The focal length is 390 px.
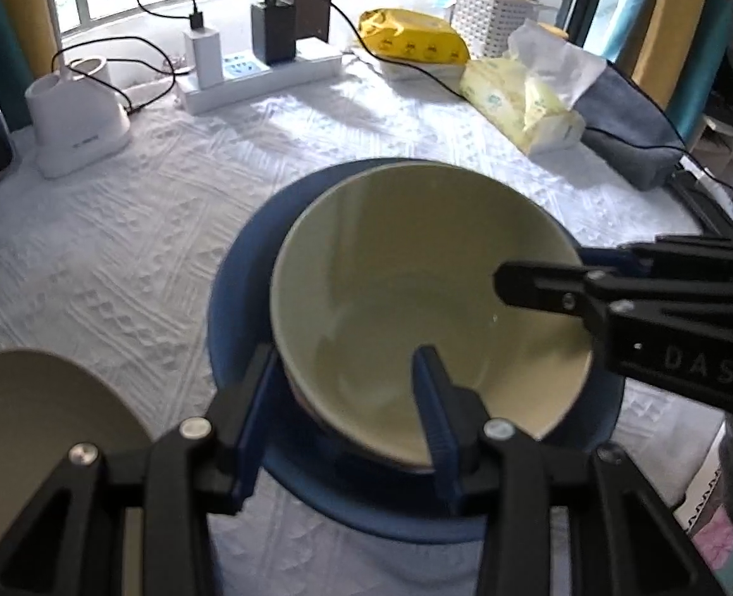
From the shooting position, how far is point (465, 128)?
35.7 cm

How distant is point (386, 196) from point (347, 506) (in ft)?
0.393

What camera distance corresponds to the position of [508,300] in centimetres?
14.9

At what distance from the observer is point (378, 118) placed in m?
0.348

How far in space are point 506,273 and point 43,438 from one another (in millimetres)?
242

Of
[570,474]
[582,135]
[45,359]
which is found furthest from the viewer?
[582,135]

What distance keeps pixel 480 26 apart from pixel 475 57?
4.8cm

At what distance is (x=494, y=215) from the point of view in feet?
0.531

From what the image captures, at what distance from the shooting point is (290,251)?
0.134 meters

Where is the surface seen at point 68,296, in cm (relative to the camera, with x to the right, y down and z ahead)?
(-19.5, 0.4, 20.0)

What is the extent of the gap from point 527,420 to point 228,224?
219 millimetres

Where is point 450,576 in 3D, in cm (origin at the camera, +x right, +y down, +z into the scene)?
(4.3, 13.8, 15.2)

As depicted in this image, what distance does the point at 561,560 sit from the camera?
0.156 m

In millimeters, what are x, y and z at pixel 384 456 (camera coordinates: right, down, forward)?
(5, 42, 96)

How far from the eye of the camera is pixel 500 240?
0.541 feet

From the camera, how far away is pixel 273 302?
4.79 inches

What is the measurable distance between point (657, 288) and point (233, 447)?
4.63 inches

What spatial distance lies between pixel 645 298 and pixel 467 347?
0.090m

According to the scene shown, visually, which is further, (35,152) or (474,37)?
(474,37)

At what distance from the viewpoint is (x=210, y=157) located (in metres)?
0.290

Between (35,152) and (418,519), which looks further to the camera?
(35,152)

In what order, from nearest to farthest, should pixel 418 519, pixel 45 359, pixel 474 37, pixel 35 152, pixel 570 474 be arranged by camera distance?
pixel 570 474
pixel 418 519
pixel 45 359
pixel 35 152
pixel 474 37
